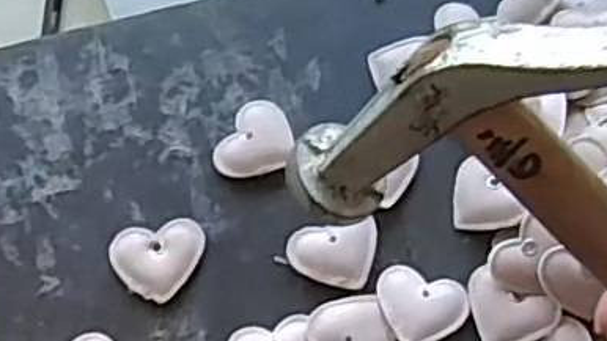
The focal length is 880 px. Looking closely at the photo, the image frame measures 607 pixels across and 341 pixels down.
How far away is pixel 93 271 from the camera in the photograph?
1.104 feet

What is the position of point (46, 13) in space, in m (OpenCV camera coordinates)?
(-0.116, -0.071, 0.401)

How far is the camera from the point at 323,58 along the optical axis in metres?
0.365

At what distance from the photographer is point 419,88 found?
0.719 feet

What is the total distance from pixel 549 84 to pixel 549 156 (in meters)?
0.031

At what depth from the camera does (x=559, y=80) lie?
0.201 m

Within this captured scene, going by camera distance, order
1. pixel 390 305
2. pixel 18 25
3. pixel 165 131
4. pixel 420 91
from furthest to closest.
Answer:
pixel 18 25, pixel 165 131, pixel 390 305, pixel 420 91

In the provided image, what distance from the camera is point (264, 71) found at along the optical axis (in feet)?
1.196

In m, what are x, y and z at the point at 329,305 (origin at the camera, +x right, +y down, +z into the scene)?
(0.010, 0.050, 0.324)

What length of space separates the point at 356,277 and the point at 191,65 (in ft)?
0.371

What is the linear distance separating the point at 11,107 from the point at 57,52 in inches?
1.16

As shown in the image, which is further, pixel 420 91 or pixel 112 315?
pixel 112 315

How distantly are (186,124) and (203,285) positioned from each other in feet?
0.218

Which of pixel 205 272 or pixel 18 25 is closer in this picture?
pixel 205 272

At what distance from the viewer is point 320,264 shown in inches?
12.97

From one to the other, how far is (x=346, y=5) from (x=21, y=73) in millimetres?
138

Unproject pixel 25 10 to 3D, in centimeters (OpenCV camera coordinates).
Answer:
(-12.6, -7.3, 40.3)

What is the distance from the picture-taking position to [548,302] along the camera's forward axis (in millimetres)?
320

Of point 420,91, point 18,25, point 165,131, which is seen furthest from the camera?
point 18,25

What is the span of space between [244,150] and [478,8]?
119 mm

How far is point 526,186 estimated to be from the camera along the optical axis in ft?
0.769

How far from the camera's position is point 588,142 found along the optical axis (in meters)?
0.326

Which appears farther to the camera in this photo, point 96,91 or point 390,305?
point 96,91
